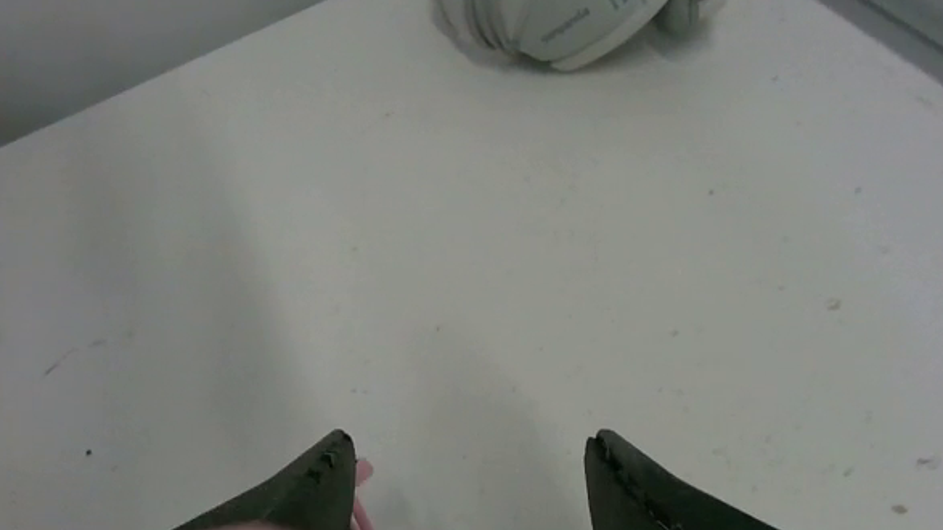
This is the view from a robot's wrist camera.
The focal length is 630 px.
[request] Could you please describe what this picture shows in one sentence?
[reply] Two dark gripper fingers reach over a mostly empty whitish surface, with a pale grey-white object bearing printed text partly visible at the top edge.
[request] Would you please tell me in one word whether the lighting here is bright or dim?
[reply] Dim
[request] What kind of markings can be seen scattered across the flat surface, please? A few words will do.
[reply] Small dark specks and scuffs
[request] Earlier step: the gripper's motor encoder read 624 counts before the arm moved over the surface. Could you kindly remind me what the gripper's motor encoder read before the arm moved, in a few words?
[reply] 624 counts
[request] What's the left-right separation from the fingertips to the point @ (x=558, y=8)? In centimeters, please. Reply in plain English.
[reply] Something like 5.6cm right.
